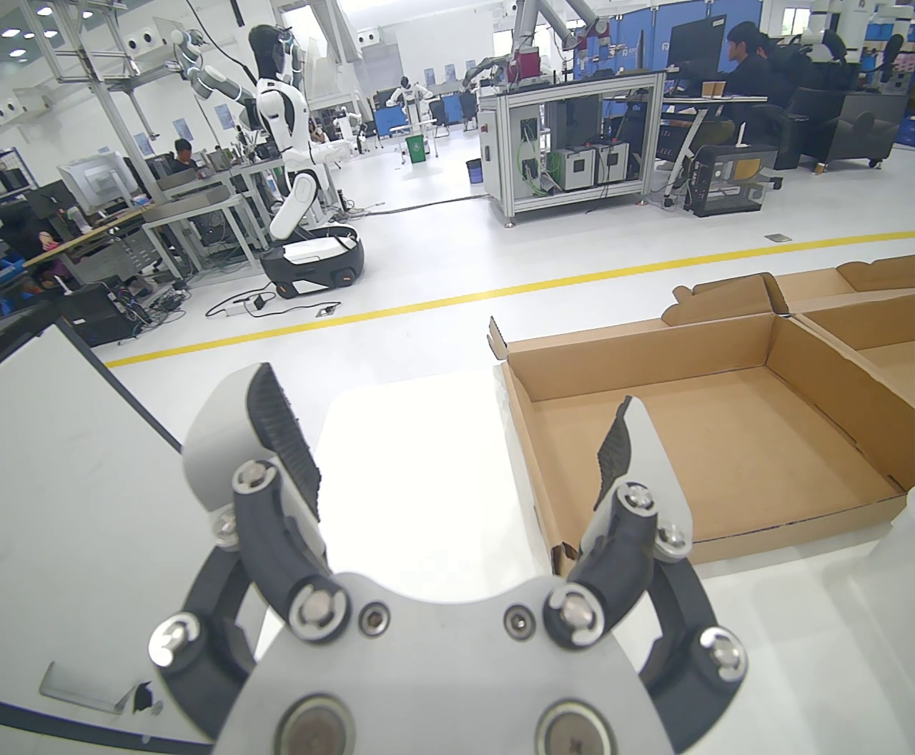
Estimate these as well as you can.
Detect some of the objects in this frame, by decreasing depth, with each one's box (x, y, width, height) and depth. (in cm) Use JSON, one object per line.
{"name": "blue partition panel", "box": [375, 107, 32, 30], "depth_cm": 580.6}
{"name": "green trash bin", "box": [405, 134, 21, 30], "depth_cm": 554.3}
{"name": "blue partition panel", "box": [440, 93, 23, 32], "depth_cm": 549.3}
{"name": "white humanoid robot", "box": [386, 76, 48, 48], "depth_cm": 540.6}
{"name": "blue trash bin", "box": [466, 159, 17, 25], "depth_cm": 403.0}
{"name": "white computer monitor", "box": [59, 152, 80, 61], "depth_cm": 270.5}
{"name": "black computer tower", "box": [55, 282, 83, 65], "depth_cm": 235.2}
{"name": "metal frame workbench", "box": [479, 71, 187, 156], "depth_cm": 234.4}
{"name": "black computer tower", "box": [684, 145, 97, 72], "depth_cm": 234.3}
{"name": "white humanoid robot", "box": [172, 25, 191, 273], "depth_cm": 231.4}
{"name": "black computer monitor", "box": [668, 15, 58, 64], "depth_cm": 207.7}
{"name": "open cardboard box", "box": [489, 312, 426, 262], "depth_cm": 31.7}

